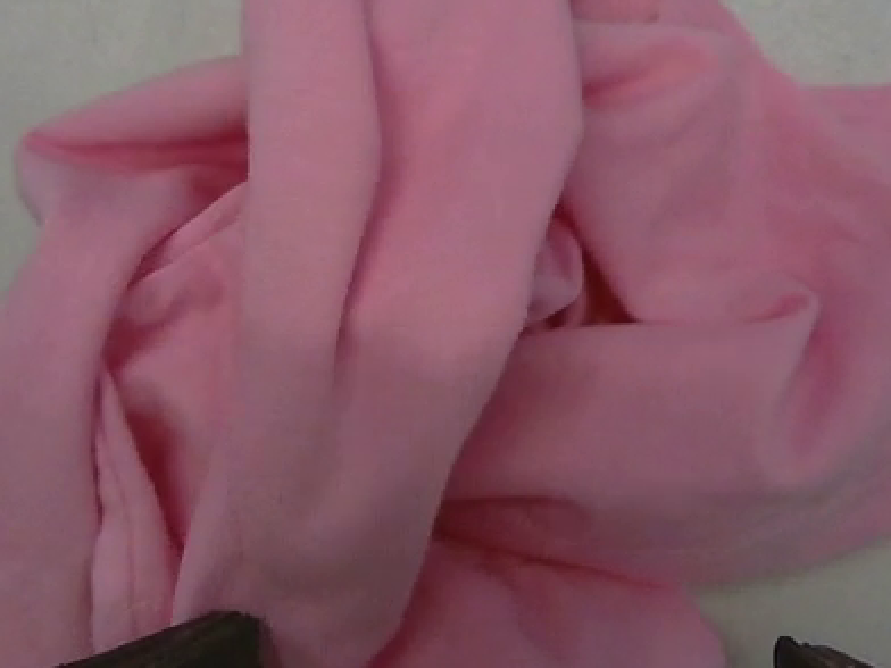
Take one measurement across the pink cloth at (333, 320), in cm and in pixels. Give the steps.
Physical span ≈ 19.9 cm
Endpoints: (23, 190), (861, 542)
Span in the image = √((861 - 23)² + (542 - 190)²) = 909 px
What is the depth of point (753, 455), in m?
0.19
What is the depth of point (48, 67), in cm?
24.8
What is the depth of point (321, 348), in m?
0.13
